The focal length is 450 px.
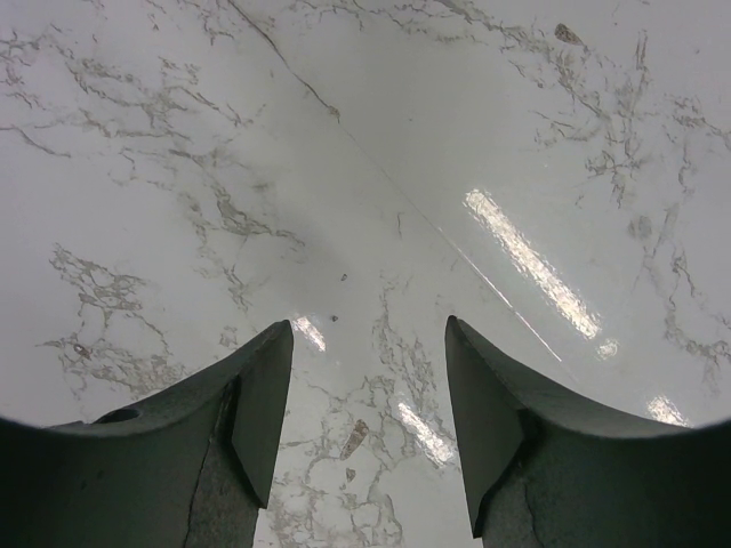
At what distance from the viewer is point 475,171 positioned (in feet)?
0.753

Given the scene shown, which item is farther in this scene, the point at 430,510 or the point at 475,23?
the point at 430,510

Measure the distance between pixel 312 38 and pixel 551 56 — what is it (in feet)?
0.390

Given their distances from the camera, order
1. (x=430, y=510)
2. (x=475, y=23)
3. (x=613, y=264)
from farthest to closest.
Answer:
(x=430, y=510) → (x=613, y=264) → (x=475, y=23)

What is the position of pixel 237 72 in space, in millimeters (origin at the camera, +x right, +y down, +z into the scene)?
(-66, -100, 218)

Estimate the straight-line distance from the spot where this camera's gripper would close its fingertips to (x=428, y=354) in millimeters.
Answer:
104

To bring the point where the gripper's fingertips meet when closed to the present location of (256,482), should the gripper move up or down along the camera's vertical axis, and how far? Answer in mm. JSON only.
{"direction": "down", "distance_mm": 30}

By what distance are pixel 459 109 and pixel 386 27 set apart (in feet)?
0.174

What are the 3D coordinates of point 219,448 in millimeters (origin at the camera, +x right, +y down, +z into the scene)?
(-27, 31, 79)

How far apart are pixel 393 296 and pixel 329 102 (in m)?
0.104

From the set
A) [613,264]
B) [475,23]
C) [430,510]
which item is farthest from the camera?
[430,510]

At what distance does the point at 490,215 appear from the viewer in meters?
0.233

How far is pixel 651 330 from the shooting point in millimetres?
247

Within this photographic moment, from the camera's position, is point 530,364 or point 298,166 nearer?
point 298,166

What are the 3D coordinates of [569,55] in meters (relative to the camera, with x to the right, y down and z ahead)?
(0.099, -0.110, 0.222)

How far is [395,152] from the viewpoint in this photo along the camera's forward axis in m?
0.227

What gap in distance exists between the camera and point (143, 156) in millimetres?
223

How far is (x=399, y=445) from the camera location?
0.253 m

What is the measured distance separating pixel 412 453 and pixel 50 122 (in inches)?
10.09

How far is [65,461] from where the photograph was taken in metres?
0.045

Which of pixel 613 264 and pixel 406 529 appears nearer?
pixel 613 264

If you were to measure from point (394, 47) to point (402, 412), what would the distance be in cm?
19.1

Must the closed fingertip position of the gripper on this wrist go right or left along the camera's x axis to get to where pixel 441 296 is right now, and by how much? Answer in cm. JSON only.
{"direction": "right", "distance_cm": 3.9}

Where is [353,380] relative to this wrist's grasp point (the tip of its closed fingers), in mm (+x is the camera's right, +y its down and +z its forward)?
(-9, 39, 96)

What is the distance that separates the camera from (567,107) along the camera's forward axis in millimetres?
226

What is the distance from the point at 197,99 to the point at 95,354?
14.5 centimetres

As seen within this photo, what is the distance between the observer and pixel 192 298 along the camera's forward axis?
23.5 cm
